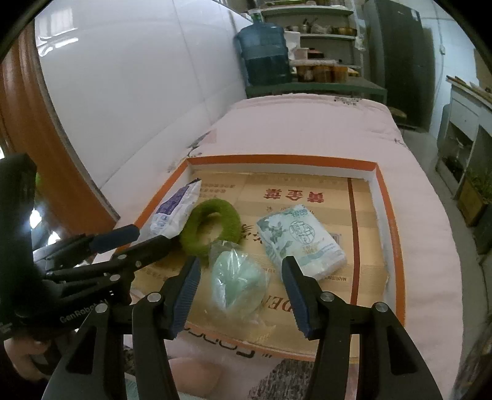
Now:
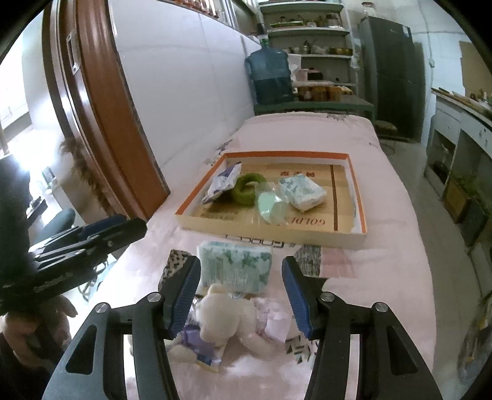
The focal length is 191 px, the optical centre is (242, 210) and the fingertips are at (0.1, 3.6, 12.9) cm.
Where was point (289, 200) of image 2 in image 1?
[274, 267]
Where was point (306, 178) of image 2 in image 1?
[307, 215]
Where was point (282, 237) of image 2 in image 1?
[252, 341]
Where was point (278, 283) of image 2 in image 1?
out of view
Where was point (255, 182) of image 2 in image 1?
[222, 214]
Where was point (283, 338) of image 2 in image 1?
out of view
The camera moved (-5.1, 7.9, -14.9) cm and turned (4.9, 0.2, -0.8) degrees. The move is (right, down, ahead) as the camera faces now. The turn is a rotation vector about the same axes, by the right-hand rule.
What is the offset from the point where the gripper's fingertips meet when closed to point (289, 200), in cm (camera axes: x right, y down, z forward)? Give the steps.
Same point in image 1: (274, 267)
Lens distortion: small
Corrected for the turn = (274, 267) rotated by (-4.9, -0.2, 0.8) degrees = (273, 286)
Disparity in y = 286 - 200 = 86 px
Pixels from centre = 286 - 210 = 76 px
Depth = (focal length * move down - pixels from centre * move ahead) / disparity = (191 * 7.9 - 76 * (-14.9)) / 86 = (1508.9 - (-1132.4)) / 86 = 2641.3 / 86 = 30.7 cm
Right of the camera ~ 7.8 cm
Down from the camera ~ -1.6 cm
From the fingertips = (right, down, depth) - fingertips = (7.8, -1.6, 30.7) - (0.1, 3.6, 12.9) = (7.7, -5.2, 17.8) cm
Between the fingers? no
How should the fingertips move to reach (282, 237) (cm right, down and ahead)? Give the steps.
Same point in image 1: (252, 341)
Lens distortion: too large to triangulate
Estimated depth ~ 26.2 cm
Right of the camera = (x - centre x) * depth / focal length = (282 - 242) * 26.2 / 191 = 5.5 cm
Down from the camera = (y - centre y) * depth / focal length = (237 - 210) * 26.2 / 191 = 3.7 cm
From the fingertips = (right, down, depth) - fingertips = (5.5, 3.7, 26.2) - (0.1, 3.6, 12.9) = (5.4, 0.1, 13.3) cm
Between the fingers? no
